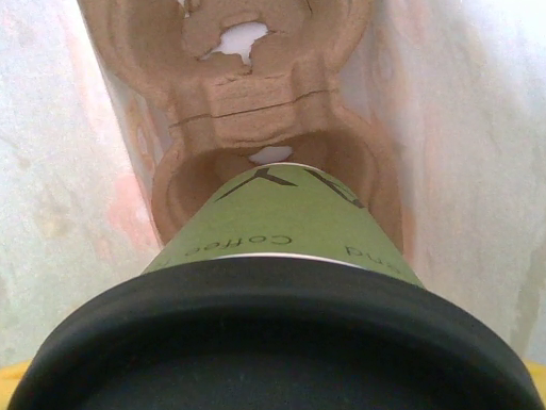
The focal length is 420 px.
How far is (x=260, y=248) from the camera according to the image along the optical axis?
6.6 cm

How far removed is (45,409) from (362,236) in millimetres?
65

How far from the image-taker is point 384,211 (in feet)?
0.609

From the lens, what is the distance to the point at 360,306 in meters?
0.052

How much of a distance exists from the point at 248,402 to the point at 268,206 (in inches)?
2.05

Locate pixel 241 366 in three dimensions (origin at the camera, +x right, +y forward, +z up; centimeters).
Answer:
(-0.4, 5.0, -2.0)

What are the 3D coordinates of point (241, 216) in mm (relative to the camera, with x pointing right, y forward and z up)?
(-7, 88, -2)

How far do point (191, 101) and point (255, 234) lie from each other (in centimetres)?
10.6

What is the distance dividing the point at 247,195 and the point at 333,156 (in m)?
0.072

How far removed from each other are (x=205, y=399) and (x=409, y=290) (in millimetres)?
31

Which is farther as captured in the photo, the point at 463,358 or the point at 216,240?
the point at 216,240

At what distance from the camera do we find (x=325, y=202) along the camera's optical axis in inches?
4.14

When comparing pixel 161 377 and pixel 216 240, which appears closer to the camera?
pixel 161 377

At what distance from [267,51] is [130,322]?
0.452ft

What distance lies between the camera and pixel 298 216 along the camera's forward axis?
86 mm

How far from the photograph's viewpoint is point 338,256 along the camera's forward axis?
67 mm

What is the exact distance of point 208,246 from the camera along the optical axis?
0.073 m

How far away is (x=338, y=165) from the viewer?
174 mm

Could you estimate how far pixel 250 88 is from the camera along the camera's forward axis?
0.521 feet

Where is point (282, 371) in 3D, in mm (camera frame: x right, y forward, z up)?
(1, 49, -20)

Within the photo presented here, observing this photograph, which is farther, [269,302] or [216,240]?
[216,240]
